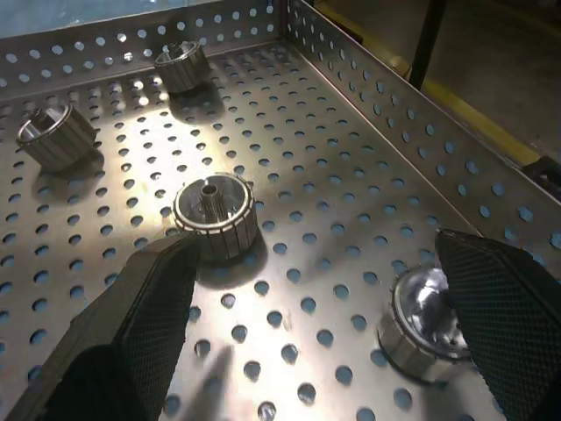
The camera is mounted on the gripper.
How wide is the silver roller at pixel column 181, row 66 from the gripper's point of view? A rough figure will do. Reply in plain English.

The physical width of the silver roller at pixel column 181, row 66 comes out to 3 centimeters.

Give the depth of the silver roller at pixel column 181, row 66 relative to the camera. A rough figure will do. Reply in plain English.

Along the camera's viewing axis, the silver roller at pixel column 181, row 66 is 23 centimeters out.

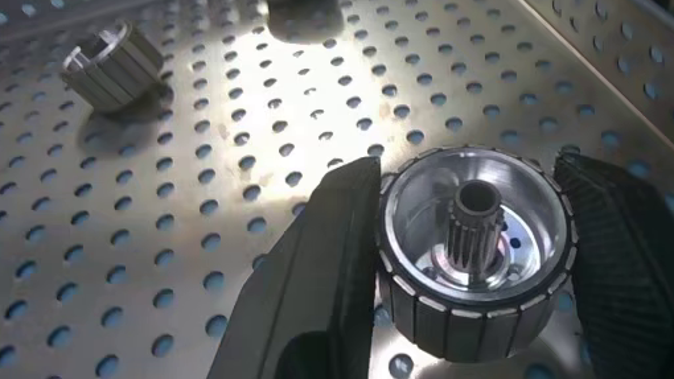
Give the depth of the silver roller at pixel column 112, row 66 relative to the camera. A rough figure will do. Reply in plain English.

Along the camera's viewing axis, the silver roller at pixel column 112, row 66 is 21 centimeters out.

